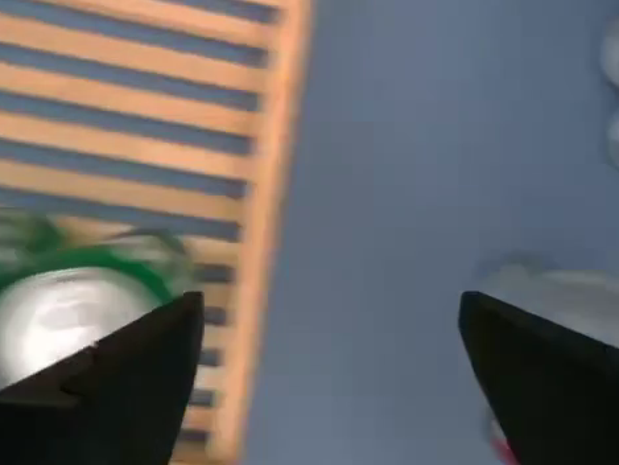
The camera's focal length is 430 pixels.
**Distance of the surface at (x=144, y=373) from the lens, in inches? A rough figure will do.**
The camera is 3 in from the surface at (x=144, y=373).

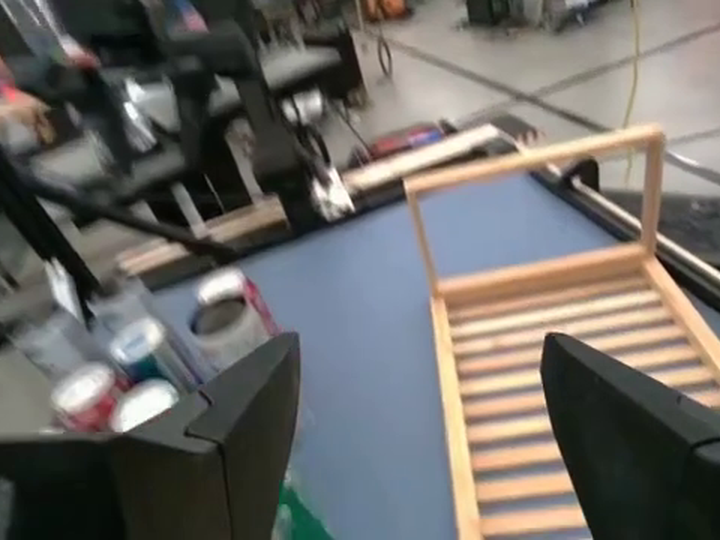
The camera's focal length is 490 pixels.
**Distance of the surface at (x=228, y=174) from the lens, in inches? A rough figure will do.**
The camera is 46 in from the surface at (x=228, y=174).

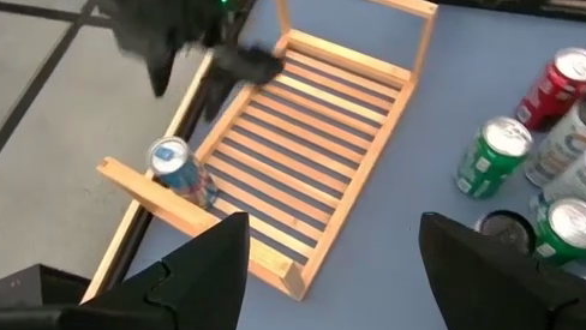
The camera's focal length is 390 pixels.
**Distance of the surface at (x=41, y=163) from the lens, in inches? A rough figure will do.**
The camera is 62 in from the surface at (x=41, y=163).

